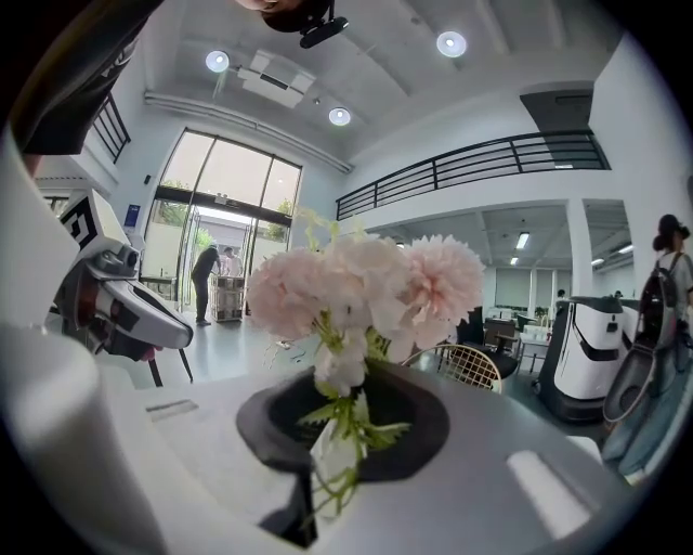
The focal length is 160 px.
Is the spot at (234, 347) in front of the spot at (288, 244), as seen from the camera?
yep
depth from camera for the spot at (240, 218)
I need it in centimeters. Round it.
approximately 386 cm
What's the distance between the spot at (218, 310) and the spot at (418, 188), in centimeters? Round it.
approximately 522 cm
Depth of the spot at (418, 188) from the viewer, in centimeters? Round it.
approximately 300 cm
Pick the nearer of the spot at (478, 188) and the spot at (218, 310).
the spot at (478, 188)
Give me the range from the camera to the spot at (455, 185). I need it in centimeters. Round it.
approximately 230 cm
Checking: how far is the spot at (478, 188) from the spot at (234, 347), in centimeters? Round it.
approximately 452 cm
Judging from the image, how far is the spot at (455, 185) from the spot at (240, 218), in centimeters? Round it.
approximately 501 cm
